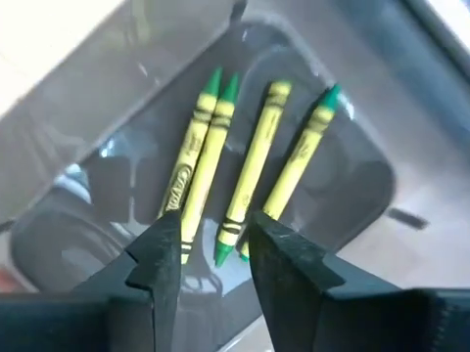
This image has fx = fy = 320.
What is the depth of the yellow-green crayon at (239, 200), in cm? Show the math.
Physical span ≈ 9.4 cm
Edge pixels: (217, 265), (282, 81)
Span in pixels = √((282 − 217)² + (265 − 81)²) = 195 px
Depth = focal length × physical span / span in pixels = 320 × 9.4 / 195 = 15.4 cm
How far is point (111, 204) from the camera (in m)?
0.160
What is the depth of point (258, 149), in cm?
15.1
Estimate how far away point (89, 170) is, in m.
0.158
